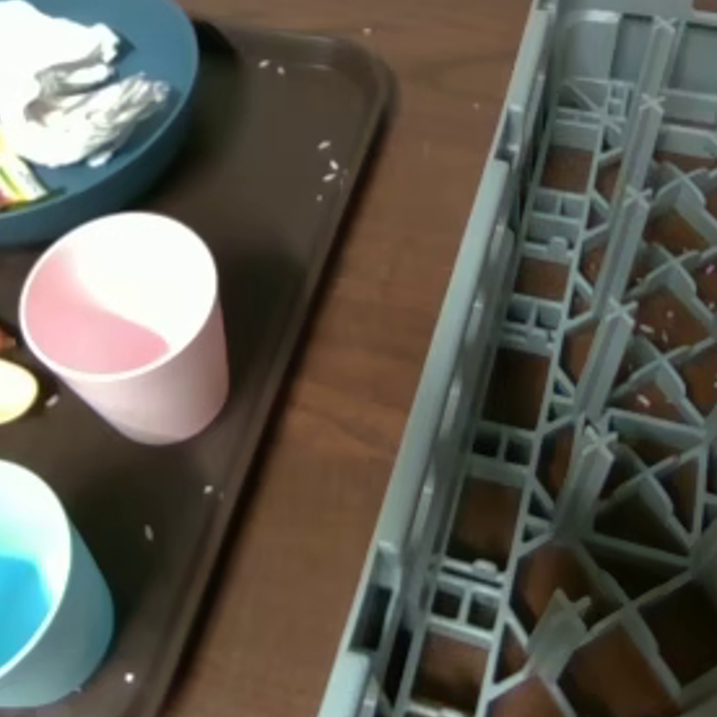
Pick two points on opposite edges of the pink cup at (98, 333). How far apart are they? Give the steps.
Physical span ≈ 7.3 cm
Edges: (26, 342), (222, 319)
Apparent span = sqrt((222 - 26)^2 + (342 - 319)^2) = 197 px
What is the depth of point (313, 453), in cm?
37.2
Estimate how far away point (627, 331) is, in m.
0.294
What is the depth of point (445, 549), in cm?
33.6
